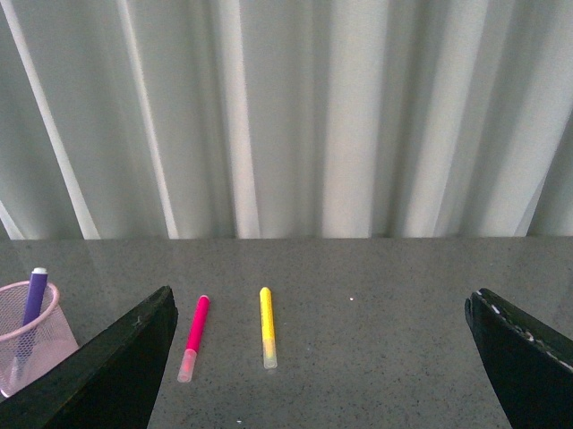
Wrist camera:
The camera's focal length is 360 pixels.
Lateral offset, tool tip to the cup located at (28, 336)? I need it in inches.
Left 10.2 in
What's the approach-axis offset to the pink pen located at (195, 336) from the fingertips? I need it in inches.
9.3 in
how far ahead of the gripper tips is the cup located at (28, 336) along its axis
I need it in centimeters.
16.2 cm
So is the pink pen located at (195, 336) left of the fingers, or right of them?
Left
